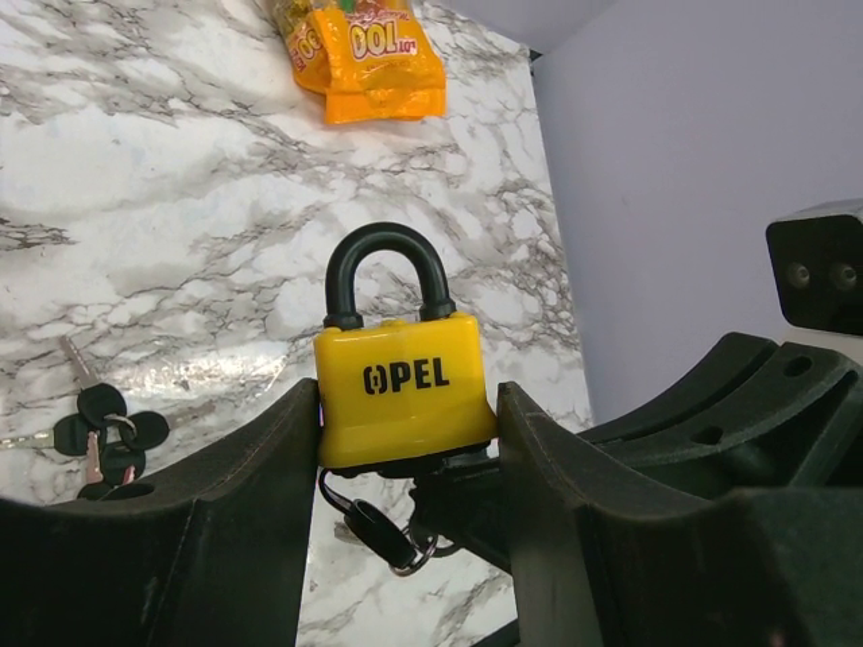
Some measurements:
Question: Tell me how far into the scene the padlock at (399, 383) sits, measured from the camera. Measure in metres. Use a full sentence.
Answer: Measured from the camera, the padlock at (399, 383) is 0.136 metres away.

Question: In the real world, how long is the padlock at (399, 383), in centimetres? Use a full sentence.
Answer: The object referred to as the padlock at (399, 383) is roughly 6.2 centimetres long.

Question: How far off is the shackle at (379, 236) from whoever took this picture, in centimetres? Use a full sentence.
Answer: From the lens, the shackle at (379, 236) is about 14.2 centimetres away.

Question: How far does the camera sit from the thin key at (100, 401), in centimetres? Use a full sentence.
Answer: Seen from the camera, the thin key at (100, 401) lies at a depth of 33.4 centimetres.

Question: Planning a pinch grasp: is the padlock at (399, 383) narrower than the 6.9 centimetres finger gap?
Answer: Yes

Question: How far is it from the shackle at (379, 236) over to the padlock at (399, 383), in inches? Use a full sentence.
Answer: Between the shackle at (379, 236) and the padlock at (399, 383), the distance is 1.6 inches.

